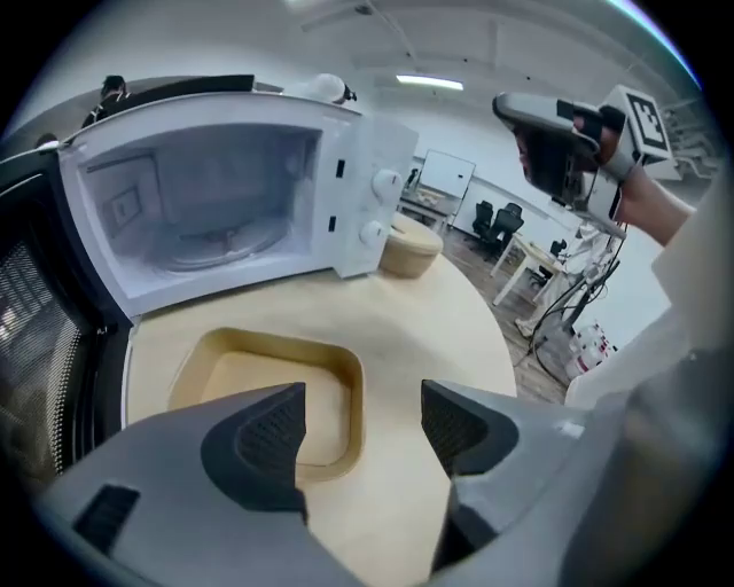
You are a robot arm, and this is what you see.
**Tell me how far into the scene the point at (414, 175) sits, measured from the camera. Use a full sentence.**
The point at (414, 175) has a depth from the camera of 3.853 meters.

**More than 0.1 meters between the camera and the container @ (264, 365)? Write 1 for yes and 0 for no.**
1

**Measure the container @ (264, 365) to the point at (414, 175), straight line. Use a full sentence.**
Measured in 3D, the distance from the container @ (264, 365) to the point at (414, 175) is 5.037 meters.

